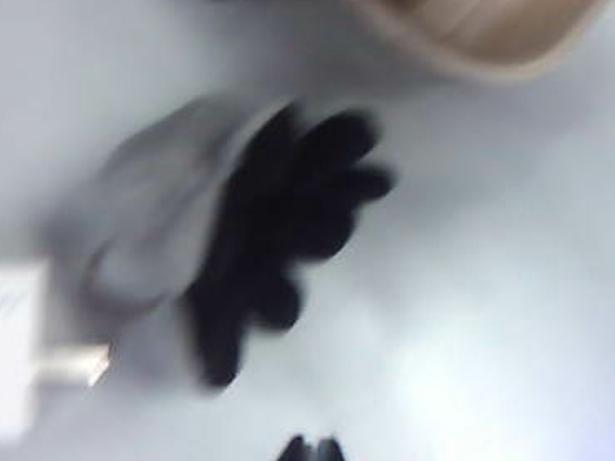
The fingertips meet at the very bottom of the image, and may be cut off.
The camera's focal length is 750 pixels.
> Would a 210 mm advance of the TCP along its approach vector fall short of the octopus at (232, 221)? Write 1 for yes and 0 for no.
0
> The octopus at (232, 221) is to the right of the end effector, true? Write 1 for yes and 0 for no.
0
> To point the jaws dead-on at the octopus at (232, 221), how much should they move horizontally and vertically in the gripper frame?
left: 30 mm, down: 27 mm
